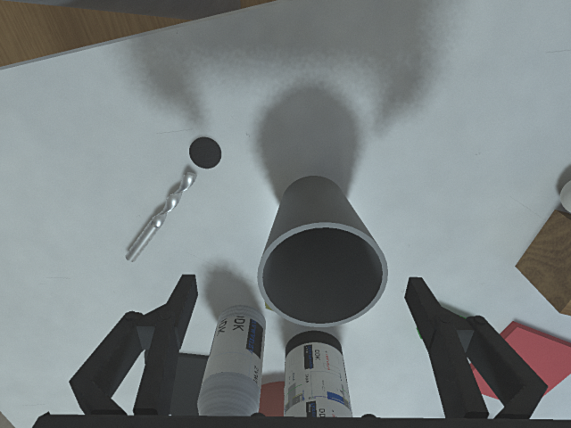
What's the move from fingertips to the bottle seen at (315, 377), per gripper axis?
1.7 centimetres right / 14.2 centimetres down / 5.1 centimetres forward.
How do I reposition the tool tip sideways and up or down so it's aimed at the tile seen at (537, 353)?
23.6 centimetres right / 16.2 centimetres down.
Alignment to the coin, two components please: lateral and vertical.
6.7 centimetres left / 3.5 centimetres up.
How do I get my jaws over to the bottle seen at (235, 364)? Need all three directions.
4.7 centimetres left / 11.0 centimetres down / 3.9 centimetres forward.
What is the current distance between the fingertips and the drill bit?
14.9 centimetres.
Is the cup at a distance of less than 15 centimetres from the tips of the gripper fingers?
Yes.
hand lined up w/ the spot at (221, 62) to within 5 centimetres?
No.
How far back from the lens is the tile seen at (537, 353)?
34.1 centimetres.
